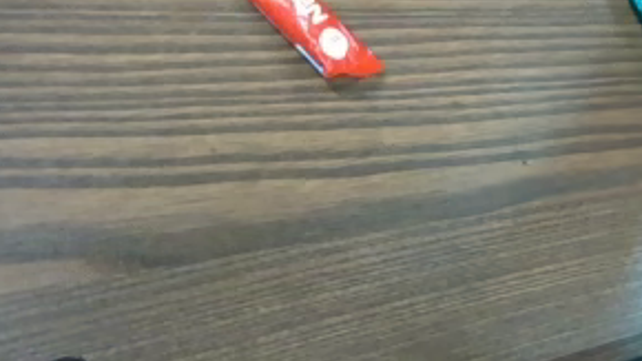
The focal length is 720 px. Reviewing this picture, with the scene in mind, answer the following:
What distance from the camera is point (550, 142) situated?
36.0 centimetres

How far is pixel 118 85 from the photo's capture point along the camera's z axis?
1.042 feet

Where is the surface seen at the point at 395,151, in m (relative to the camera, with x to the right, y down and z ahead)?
(0.035, -0.014, 0.338)

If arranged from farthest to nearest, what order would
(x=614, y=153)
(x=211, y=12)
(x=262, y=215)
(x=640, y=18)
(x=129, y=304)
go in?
(x=640, y=18) → (x=614, y=153) → (x=211, y=12) → (x=262, y=215) → (x=129, y=304)

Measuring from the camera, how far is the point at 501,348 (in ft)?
1.04

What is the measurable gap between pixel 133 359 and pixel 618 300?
0.723 feet

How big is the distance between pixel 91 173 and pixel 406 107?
141 millimetres

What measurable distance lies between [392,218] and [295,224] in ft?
0.14

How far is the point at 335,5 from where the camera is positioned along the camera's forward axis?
357mm

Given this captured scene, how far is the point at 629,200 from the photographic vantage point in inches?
14.19

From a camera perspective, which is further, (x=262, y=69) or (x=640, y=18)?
(x=640, y=18)

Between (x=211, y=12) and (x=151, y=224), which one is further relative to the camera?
(x=211, y=12)

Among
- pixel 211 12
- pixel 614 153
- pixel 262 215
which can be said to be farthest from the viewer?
pixel 614 153

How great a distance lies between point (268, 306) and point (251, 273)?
0.050 feet

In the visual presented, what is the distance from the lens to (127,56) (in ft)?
1.06

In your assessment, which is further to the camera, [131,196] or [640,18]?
[640,18]

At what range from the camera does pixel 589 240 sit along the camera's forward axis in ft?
1.14

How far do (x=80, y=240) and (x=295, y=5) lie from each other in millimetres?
134

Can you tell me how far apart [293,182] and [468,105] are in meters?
0.10

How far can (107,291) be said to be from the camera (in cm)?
29.0

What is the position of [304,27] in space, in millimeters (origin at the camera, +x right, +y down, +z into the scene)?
(-7, -70, 331)

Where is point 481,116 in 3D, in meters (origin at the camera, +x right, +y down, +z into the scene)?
(0.081, -0.032, 0.356)

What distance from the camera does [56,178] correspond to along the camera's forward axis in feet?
0.98
